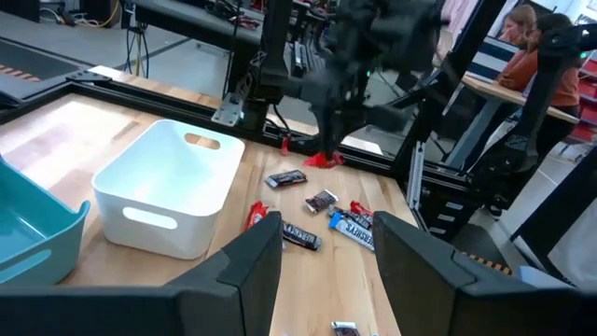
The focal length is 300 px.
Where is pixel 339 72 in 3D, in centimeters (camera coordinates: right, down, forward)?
(4.9, -12.6, 38.7)

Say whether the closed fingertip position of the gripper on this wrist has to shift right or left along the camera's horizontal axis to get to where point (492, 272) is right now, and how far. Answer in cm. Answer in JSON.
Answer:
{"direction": "right", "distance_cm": 3.0}

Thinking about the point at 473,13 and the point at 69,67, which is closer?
the point at 473,13

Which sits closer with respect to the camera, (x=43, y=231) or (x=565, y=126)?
(x=43, y=231)

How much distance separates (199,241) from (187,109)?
41.6 cm

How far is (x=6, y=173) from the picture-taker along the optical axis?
0.334 meters

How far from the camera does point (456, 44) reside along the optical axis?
568mm

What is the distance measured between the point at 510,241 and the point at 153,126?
270.4 centimetres

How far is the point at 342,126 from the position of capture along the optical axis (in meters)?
0.422

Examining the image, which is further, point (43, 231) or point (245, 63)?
point (245, 63)

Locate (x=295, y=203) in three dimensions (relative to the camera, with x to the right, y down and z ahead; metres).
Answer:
(-0.010, 0.056, 0.524)

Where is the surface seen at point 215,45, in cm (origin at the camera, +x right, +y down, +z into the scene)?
(-26.2, -38.2, 91.7)

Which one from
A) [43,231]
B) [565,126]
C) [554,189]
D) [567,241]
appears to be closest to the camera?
[43,231]

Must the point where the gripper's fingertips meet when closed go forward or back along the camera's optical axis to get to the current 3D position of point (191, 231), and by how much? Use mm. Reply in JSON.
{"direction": "forward", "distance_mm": 220}

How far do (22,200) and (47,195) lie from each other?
0.047 m

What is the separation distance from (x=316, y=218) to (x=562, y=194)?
2349mm

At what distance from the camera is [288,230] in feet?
1.456

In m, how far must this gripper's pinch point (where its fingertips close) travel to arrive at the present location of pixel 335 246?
0.367

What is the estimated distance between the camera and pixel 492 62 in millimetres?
2011

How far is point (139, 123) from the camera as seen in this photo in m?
0.583

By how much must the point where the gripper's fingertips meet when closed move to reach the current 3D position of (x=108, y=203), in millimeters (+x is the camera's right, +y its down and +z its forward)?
(-210, 15, 202)

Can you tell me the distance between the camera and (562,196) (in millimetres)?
2042

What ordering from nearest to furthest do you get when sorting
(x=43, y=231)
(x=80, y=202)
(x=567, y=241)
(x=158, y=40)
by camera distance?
(x=43, y=231), (x=80, y=202), (x=567, y=241), (x=158, y=40)

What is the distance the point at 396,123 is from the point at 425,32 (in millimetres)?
107

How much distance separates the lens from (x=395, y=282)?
0.284 ft

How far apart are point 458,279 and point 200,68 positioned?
3.754 meters

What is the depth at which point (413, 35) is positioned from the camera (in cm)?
32.2
